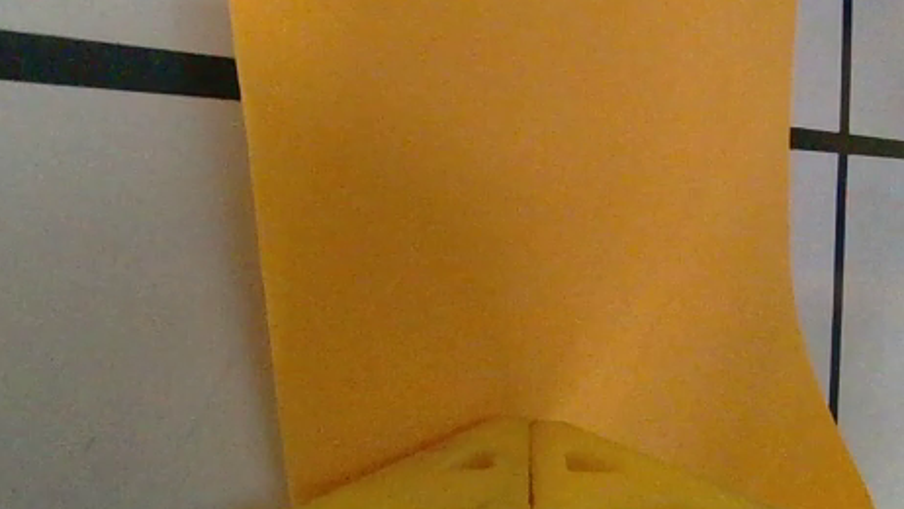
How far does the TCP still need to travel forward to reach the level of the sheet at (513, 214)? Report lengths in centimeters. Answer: 1.3 centimeters.
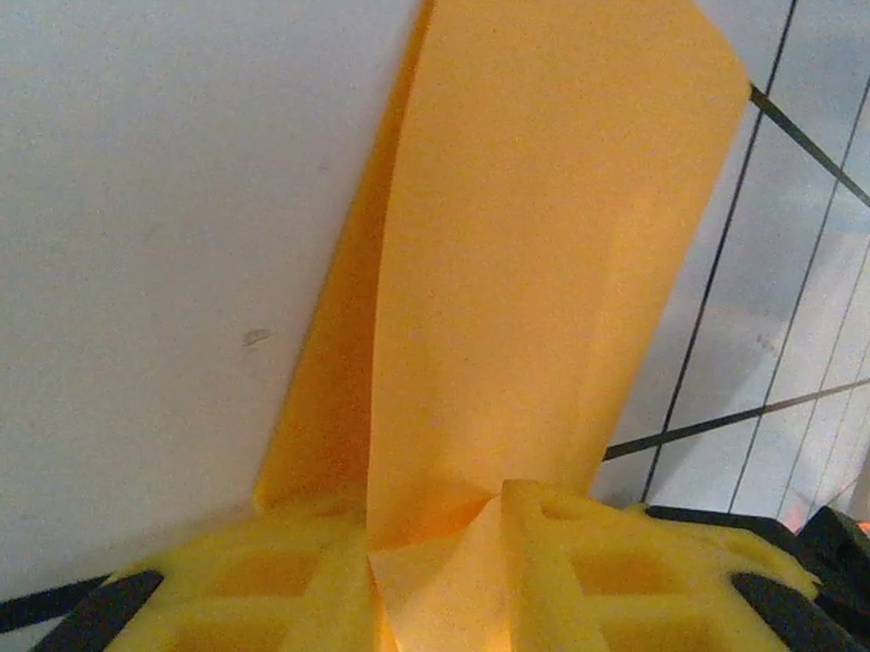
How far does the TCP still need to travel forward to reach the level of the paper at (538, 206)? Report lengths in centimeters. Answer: 3.4 centimeters.
